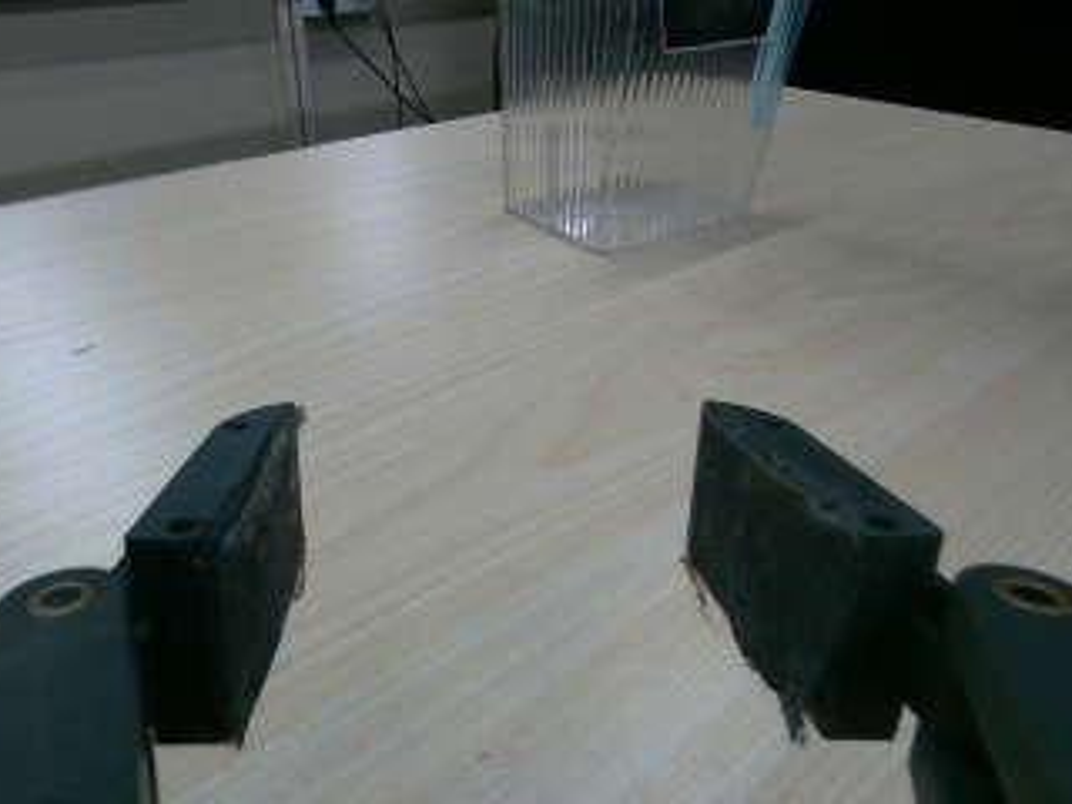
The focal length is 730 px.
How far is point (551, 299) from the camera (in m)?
0.290
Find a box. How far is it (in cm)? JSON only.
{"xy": [631, 128], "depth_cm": 28.9}
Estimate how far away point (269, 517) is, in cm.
8.8
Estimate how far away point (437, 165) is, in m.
0.447
